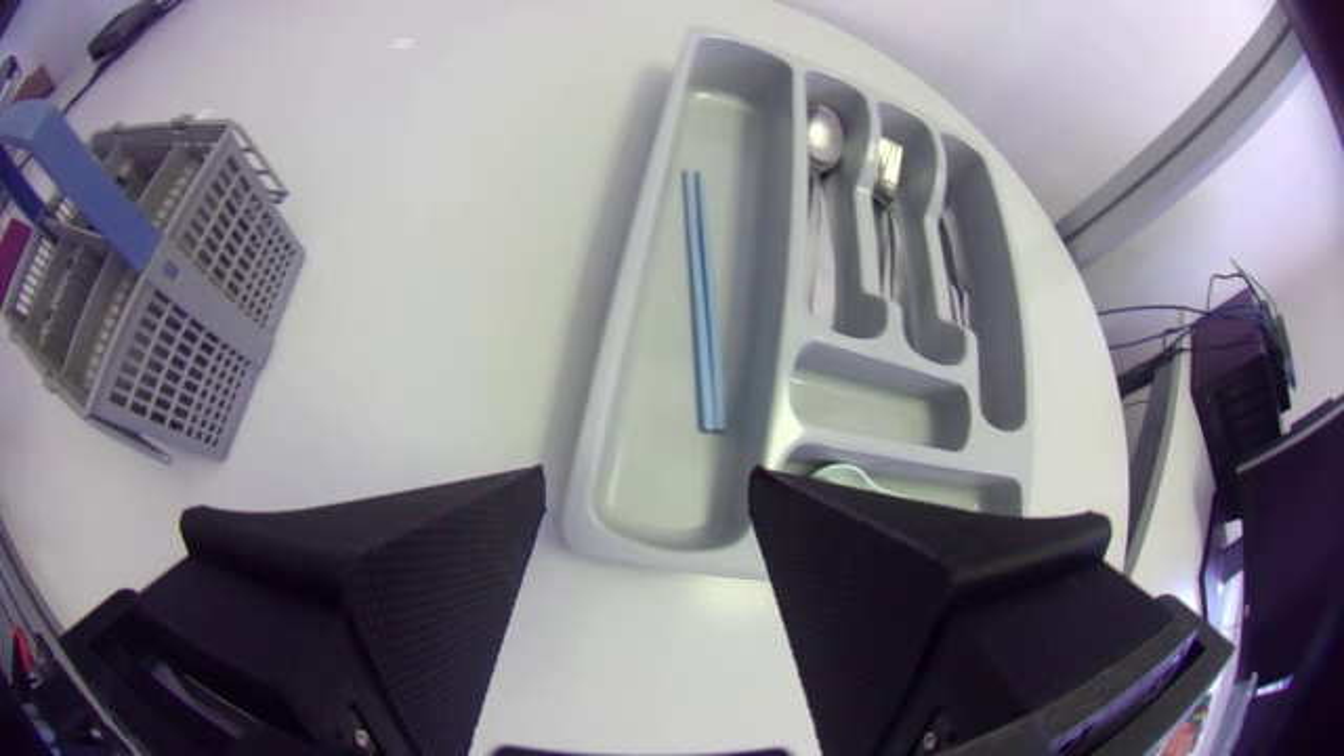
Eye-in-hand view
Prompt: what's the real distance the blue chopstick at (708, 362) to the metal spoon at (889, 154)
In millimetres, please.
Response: 254 mm

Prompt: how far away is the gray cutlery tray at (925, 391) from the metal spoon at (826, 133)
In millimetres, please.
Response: 210 mm

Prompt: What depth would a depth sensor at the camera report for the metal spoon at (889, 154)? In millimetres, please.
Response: 341 mm

